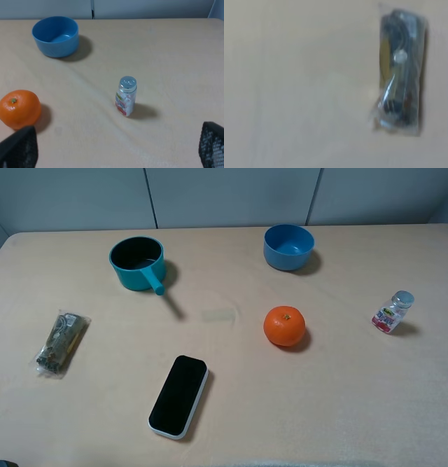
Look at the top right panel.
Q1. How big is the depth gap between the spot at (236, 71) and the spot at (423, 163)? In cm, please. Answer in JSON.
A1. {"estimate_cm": 6}

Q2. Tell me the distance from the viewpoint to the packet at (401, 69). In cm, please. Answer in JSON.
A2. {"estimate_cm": 35}

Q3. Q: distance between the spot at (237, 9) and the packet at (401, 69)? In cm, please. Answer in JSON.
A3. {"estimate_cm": 21}

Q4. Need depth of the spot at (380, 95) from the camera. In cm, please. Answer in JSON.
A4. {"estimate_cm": 35}

